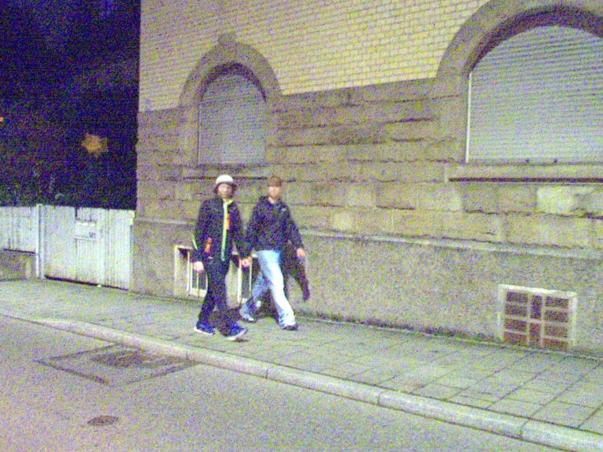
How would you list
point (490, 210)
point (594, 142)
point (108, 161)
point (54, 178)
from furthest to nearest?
point (108, 161) → point (54, 178) → point (490, 210) → point (594, 142)

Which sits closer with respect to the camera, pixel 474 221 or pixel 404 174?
pixel 474 221

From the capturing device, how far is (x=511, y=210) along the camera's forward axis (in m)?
6.34

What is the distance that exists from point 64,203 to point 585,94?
12585 millimetres

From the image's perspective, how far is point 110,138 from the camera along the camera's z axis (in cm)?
2417

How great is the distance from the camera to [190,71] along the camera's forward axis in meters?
9.66

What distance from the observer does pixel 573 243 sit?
232 inches

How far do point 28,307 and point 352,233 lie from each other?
5.40 metres

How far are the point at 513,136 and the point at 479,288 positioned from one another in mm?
1588

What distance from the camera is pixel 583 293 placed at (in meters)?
5.83

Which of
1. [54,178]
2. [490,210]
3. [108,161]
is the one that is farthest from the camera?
[108,161]

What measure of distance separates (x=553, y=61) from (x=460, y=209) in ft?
5.68

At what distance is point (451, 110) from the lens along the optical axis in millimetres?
6702

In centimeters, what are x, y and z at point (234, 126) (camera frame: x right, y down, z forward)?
(-101, -146, 932)

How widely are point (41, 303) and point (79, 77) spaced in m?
32.3

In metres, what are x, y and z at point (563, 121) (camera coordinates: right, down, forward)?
(2.62, -1.02, 6.16)

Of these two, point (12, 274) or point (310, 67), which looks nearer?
point (310, 67)

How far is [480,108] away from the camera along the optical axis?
22.0 feet

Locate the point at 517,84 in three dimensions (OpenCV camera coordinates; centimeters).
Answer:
(228, -146, 649)

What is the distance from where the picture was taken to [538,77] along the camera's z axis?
6.29 metres

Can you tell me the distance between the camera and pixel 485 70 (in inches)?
263

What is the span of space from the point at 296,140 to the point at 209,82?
7.36 ft

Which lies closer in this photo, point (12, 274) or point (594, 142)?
point (594, 142)
